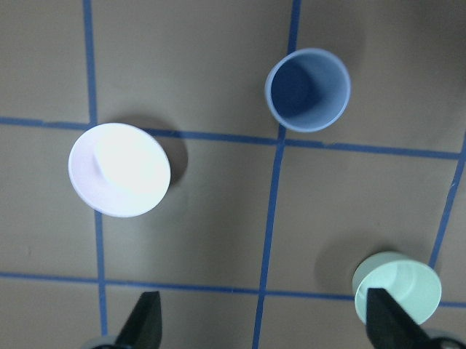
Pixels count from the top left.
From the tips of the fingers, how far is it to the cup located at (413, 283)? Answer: roughly 17.5 in
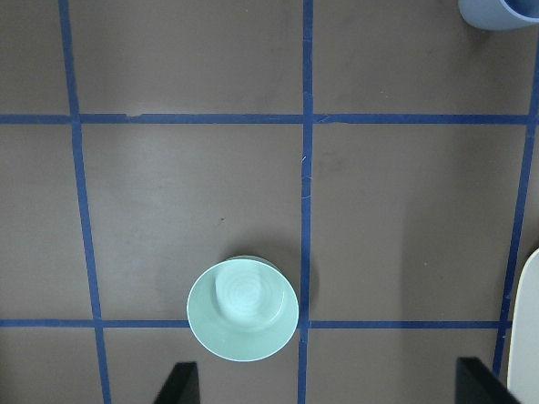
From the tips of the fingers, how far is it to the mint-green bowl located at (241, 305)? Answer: roughly 13.6 in
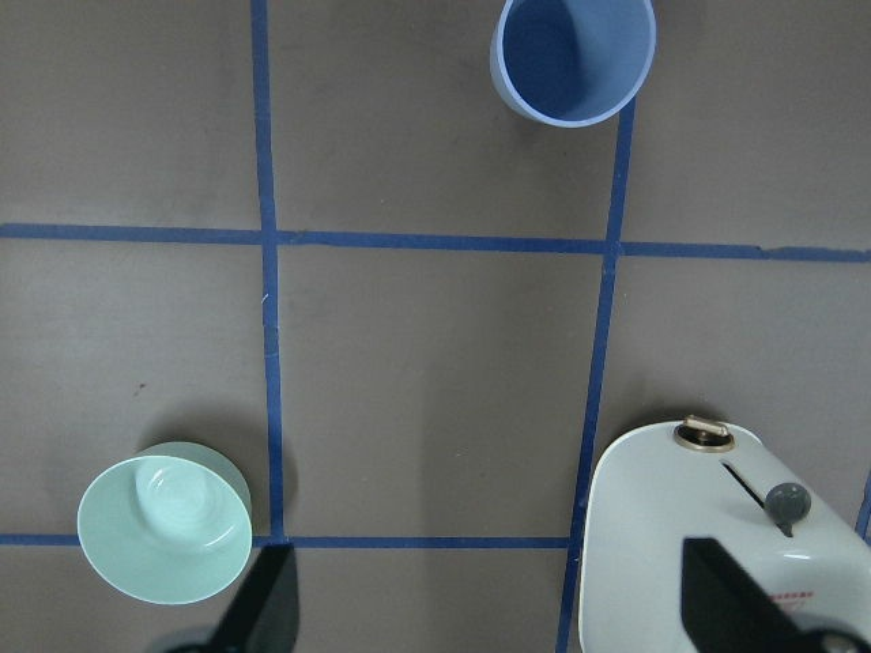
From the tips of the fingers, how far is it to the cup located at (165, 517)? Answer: roughly 15.8 in
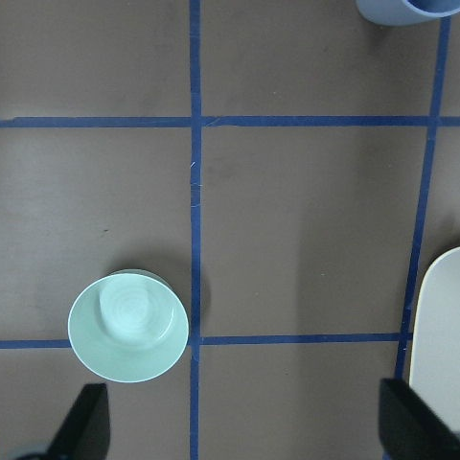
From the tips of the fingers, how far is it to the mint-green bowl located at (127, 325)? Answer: roughly 13.6 in
